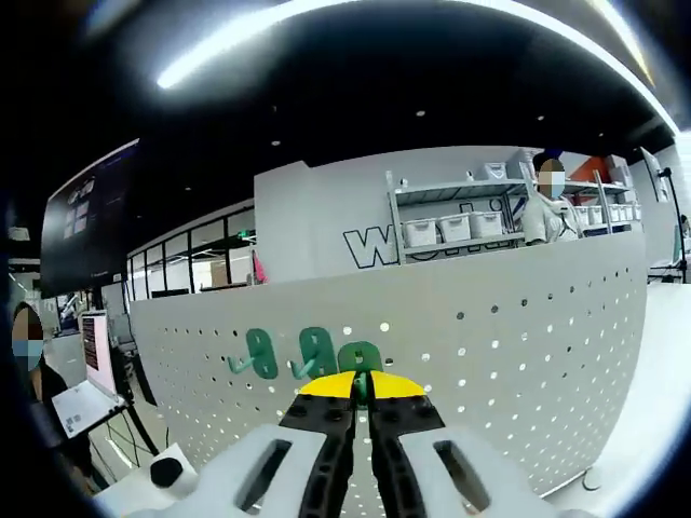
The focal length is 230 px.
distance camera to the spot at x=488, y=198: 2.54 meters
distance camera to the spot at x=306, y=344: 0.16 meters
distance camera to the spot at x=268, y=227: 2.73 meters
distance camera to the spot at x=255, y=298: 0.17 meters
